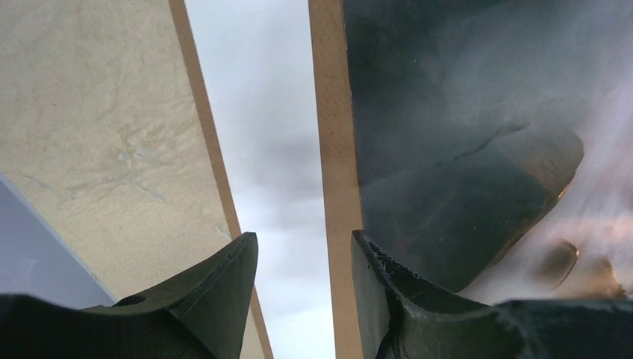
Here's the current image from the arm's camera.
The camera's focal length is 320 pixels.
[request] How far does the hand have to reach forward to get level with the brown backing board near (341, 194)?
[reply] 3.1 centimeters
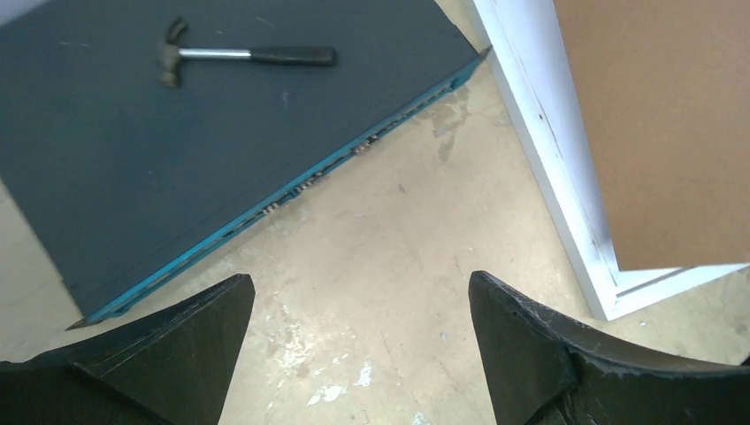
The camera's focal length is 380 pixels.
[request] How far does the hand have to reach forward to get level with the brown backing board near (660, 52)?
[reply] 21.2 centimeters
